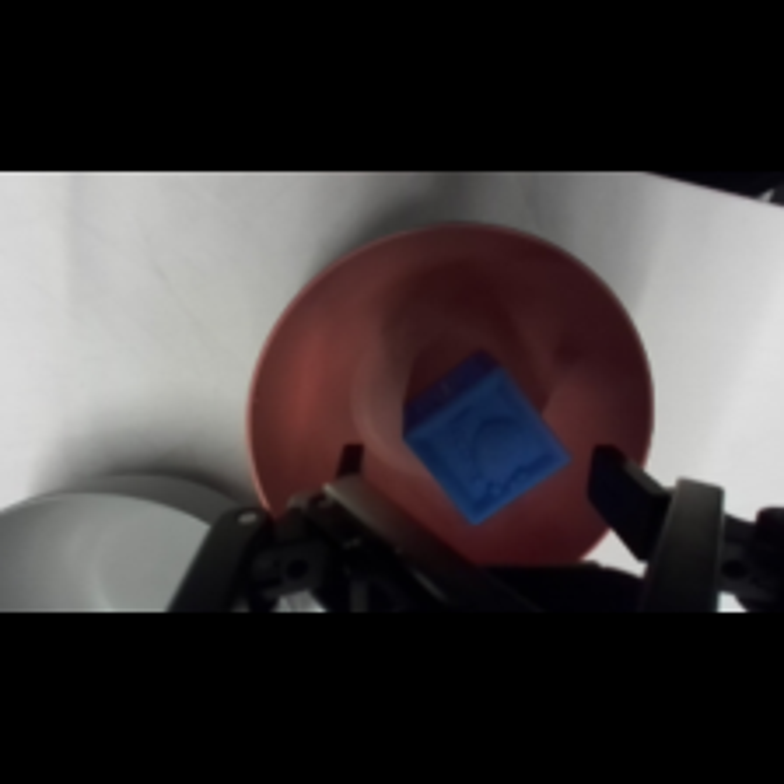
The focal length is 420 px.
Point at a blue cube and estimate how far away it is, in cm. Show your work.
Pixel: (484, 439)
Edge pixels: (434, 475), (525, 404)
Size in the image = sqrt((525 - 434)^2 + (475 - 404)^2) = 115 px
Actual size ≈ 5.0 cm
Distance = focal length * actual size / size in the image = 420 * 5.0 / 115 = 18.3 cm
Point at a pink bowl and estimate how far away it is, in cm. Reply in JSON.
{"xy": [316, 376], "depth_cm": 21.6}
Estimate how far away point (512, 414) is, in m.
0.183
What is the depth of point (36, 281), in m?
0.216
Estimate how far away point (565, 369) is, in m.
0.221
